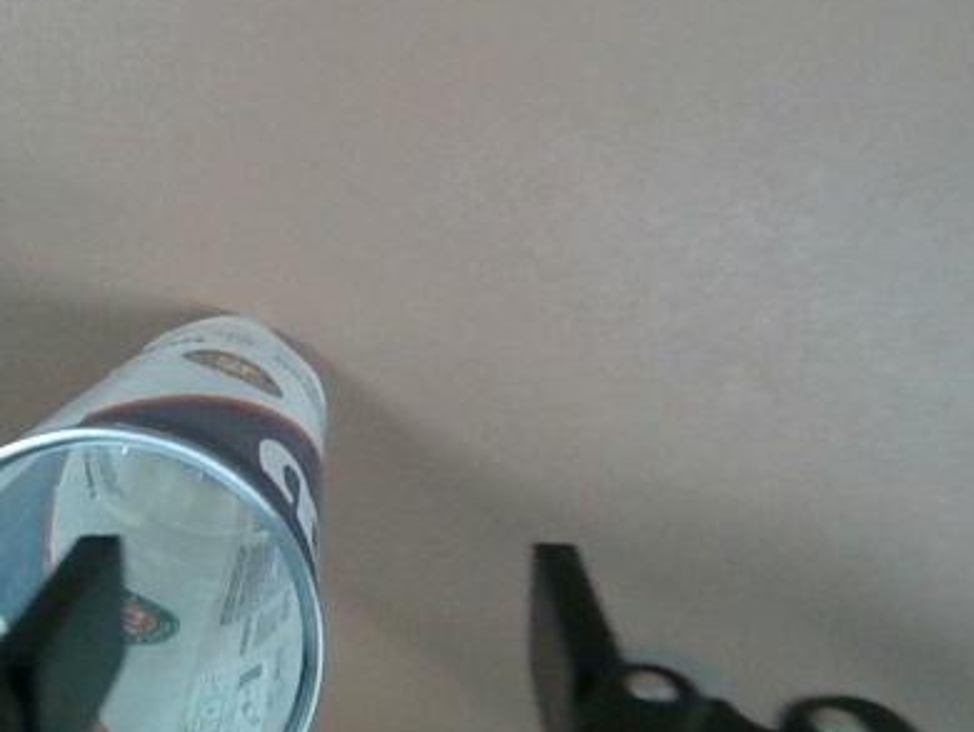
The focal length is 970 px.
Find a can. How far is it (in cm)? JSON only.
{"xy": [188, 455], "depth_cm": 18.9}
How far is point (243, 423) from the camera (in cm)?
21.8
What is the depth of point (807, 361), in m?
0.38
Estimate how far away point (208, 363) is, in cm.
26.5
